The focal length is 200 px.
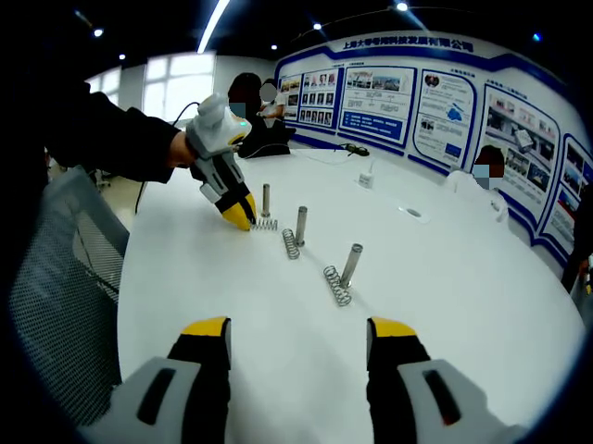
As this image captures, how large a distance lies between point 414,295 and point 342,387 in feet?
0.500

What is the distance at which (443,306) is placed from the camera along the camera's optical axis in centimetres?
19.3

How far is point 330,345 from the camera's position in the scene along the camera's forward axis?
0.155 metres

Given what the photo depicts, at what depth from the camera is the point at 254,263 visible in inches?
9.38

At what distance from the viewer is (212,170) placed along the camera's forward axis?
245 mm

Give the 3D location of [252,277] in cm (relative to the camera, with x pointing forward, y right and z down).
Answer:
(21.8, -5.5, 5.6)

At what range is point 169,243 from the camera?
9.62 inches

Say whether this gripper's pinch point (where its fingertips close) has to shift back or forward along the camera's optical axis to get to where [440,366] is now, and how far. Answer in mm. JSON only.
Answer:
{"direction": "back", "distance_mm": 80}

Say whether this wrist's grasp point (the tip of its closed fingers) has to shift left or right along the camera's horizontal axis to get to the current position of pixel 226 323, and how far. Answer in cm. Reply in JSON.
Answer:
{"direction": "left", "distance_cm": 4.4}

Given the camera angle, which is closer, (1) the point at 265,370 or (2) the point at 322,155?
(1) the point at 265,370

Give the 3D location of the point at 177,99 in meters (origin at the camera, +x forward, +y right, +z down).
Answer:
(3.049, -2.763, -2.935)

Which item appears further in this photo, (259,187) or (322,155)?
(322,155)

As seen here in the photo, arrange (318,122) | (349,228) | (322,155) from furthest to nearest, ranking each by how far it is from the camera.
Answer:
(318,122)
(322,155)
(349,228)

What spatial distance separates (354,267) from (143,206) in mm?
431

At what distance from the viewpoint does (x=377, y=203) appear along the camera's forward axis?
1.456 feet

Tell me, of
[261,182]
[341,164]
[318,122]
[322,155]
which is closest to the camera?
[261,182]

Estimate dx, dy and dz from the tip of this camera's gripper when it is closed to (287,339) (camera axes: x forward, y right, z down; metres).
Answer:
(0.031, -0.015, 0.039)

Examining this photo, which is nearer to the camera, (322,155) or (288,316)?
(288,316)

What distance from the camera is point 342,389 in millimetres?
117

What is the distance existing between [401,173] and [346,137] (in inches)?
84.32

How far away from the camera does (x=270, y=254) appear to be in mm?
255

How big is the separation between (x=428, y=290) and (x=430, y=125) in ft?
7.091

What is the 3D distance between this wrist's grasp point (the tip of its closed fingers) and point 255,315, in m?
0.072

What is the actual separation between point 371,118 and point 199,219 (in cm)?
260.6

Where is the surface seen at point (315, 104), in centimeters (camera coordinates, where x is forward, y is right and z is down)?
(295.8, 28.4, -219.6)

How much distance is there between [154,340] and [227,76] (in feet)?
16.873

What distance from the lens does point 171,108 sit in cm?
310.3
